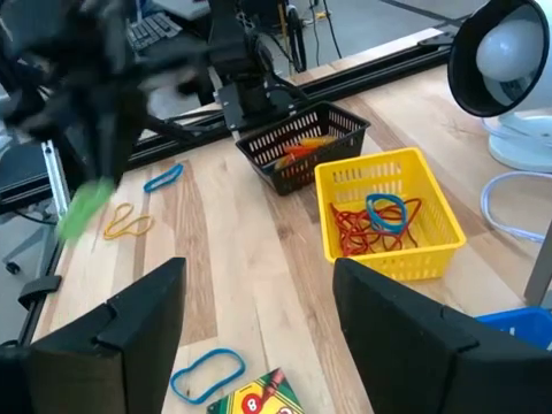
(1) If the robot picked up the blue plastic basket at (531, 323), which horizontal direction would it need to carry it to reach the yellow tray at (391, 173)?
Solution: Left.
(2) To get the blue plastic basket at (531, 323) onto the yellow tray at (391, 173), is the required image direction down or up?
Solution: Up.
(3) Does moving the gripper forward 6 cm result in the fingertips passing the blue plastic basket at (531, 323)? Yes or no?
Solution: No.
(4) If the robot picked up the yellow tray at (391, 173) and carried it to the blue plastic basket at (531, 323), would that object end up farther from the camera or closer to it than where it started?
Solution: Closer.
